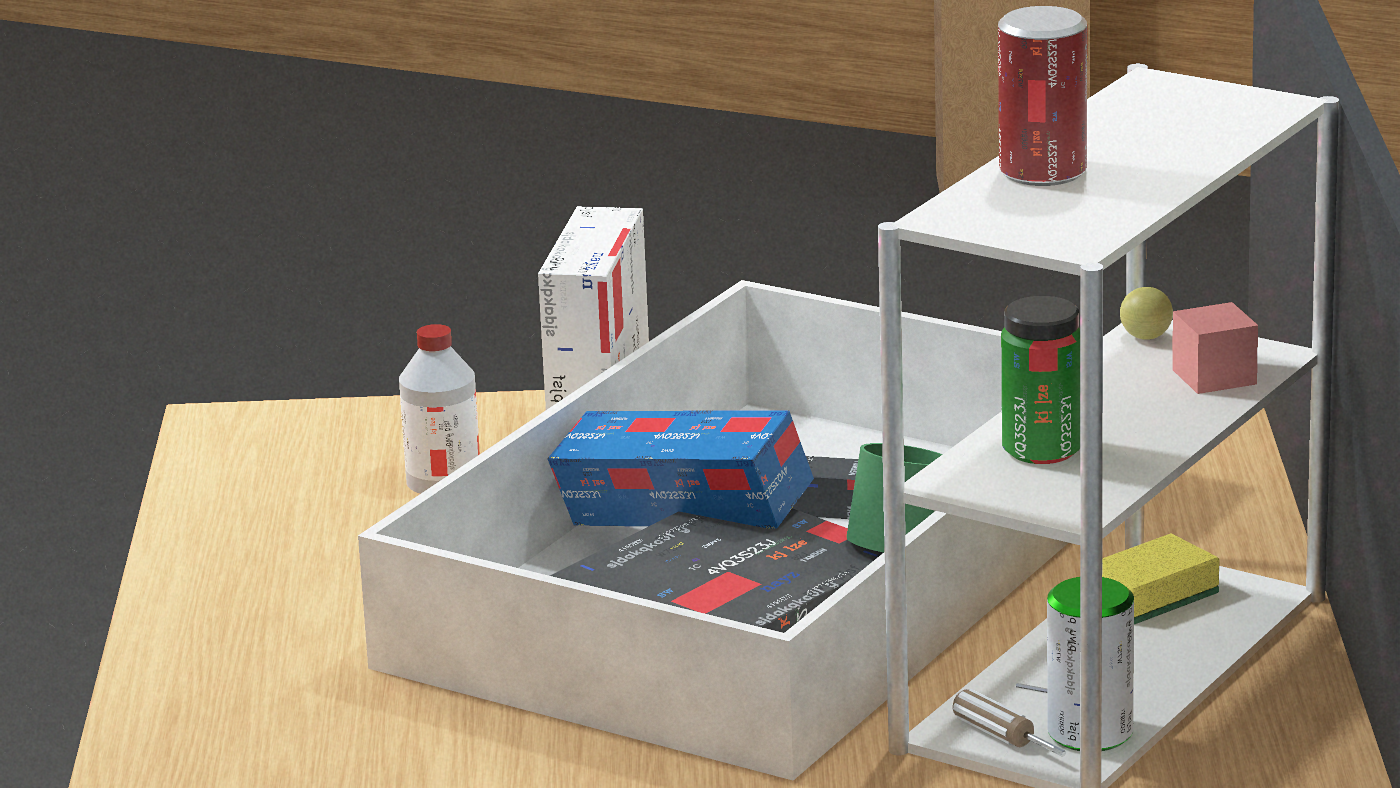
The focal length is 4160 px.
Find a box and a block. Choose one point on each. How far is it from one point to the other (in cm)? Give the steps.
Box: at (681, 467), depth ≈ 345.4 cm
Block: at (1215, 347), depth ≈ 326.5 cm
Offset across the image ≈ 43.1 cm
Depth offset = 345.4 − 326.5 = 18.9 cm
Total distance = √(offset across the image² + depth offset²) = √(43.1² + 18.9²) = 47.1 cm
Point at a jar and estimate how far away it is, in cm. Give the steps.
Pixel: (1041, 379)
Edge pixels: (1040, 296), (1040, 463)
Apparent size = 463 − 296 = 167 px
Actual size ≈ 12.7 cm
Depth = focal length × actual size ÷ apparent size = 4160 × 12.7 ÷ 167 = 316.4 cm
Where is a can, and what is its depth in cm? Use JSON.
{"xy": [1069, 663], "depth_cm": 316.4}
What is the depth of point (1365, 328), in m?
3.186
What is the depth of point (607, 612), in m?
3.224
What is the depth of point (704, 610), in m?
3.316
